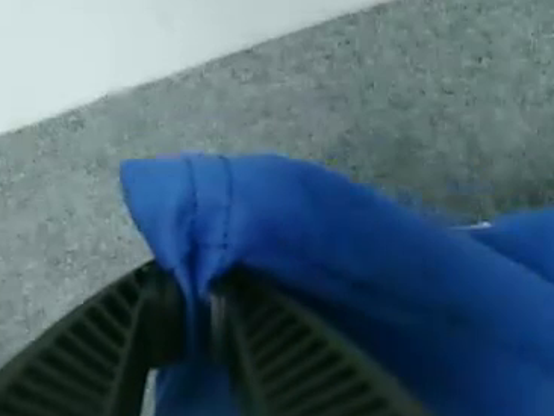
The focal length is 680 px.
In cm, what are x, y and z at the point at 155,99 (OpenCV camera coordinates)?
(-7.4, -6.6, 40.6)

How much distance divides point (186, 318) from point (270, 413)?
0.123 ft

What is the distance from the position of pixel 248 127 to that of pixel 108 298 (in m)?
0.28

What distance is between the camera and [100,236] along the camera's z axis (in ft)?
1.21

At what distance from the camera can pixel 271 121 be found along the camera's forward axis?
0.39 m

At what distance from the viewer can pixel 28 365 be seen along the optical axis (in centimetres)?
9.7

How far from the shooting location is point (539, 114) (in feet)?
1.23

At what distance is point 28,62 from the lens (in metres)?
0.37

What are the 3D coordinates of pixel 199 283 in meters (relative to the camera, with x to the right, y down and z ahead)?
(-0.015, 0.014, 0.129)

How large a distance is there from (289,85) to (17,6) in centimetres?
15.7

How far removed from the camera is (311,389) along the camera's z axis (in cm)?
9.6

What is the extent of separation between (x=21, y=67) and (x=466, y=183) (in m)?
0.25

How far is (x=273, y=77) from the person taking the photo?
40.5cm

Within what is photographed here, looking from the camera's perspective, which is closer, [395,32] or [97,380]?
[97,380]

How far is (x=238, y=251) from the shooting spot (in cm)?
13.0

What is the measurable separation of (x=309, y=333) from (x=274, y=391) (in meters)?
0.01

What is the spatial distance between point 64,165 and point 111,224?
51mm

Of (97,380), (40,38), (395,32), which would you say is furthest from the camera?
(395,32)

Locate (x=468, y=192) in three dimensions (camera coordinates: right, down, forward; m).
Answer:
(0.098, -0.008, 0.361)

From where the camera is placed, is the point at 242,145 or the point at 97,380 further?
the point at 242,145

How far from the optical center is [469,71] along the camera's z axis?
0.39 meters

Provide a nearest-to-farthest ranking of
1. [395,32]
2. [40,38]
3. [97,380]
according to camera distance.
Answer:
[97,380] → [40,38] → [395,32]
